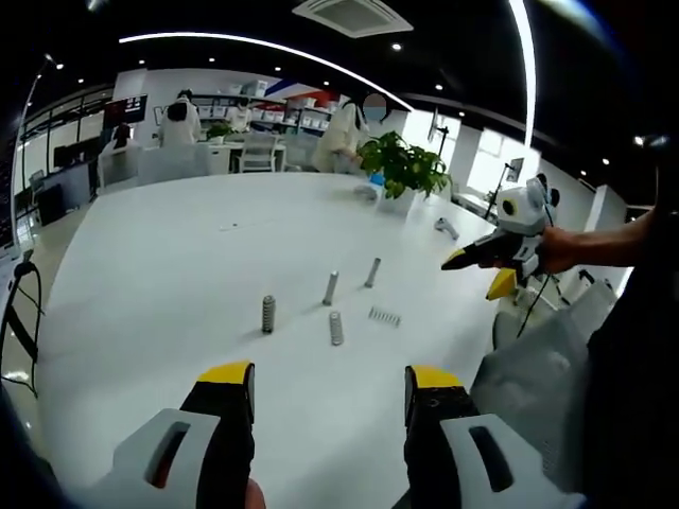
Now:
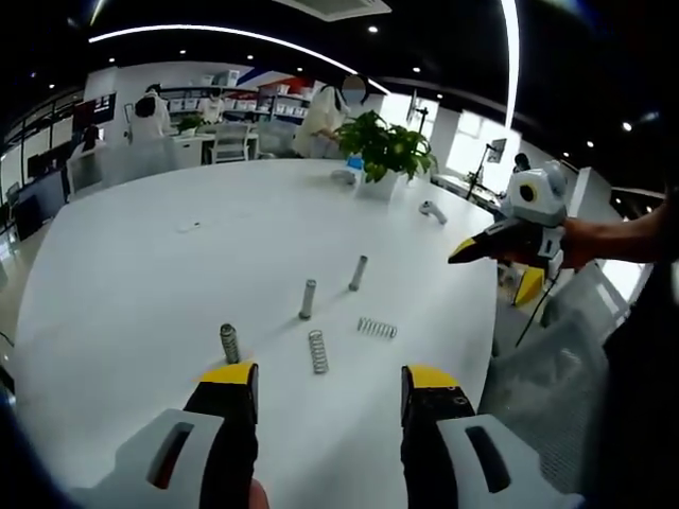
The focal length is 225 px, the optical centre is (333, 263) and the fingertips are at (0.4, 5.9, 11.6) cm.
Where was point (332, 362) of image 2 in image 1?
[347, 336]
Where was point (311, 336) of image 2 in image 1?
[331, 316]
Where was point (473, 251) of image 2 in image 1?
[463, 260]
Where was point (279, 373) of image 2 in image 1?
[301, 346]
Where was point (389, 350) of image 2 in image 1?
[395, 335]
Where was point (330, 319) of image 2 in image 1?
[347, 307]
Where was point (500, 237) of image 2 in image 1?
[488, 247]
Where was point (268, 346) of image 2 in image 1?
[296, 321]
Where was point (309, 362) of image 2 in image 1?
[328, 335]
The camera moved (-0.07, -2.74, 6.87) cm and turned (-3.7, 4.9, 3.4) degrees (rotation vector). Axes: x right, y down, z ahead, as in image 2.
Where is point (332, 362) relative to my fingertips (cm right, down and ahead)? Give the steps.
Same point in image 1: (347, 336)
Lens distortion: too large to triangulate
Depth ≈ 23.4 cm
Right of the camera ≈ -0.2 cm
Down from the camera ≈ 11.0 cm
From the fingertips = (right, down, depth) − fingertips = (-0.2, 11.0, 23.4) − (0.4, 5.9, 11.6) = (-0.6, 5.1, 11.8) cm
Would the fingertips close on that exact spot? no
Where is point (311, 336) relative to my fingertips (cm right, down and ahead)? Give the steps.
Same point in image 1: (331, 316)
Lens distortion: small
With the camera's turn undone = (331, 316) rotated by (3.7, -4.9, -3.4) degrees = (315, 302)
Shift in y = 302 − 336 = -34 px
Pixels from centre = 302 − 263 = 39 px
Depth = (focal length × move down − pixels from centre × move ahead) / shift = (225 × (-2.74) − 39 × 6.87) / (-34) = (-616.5 − 267.93) / (-34) = -884.43 / (-34) = 26.0 cm
Right of the camera ≈ -2.7 cm
Down from the camera ≈ 8.8 cm
From the fingertips = (right, down, depth) − fingertips = (-2.7, 8.8, 26.0) − (0.4, 5.9, 11.6) = (-3.1, 2.9, 14.4) cm
Would the fingertips close on that exact spot? no
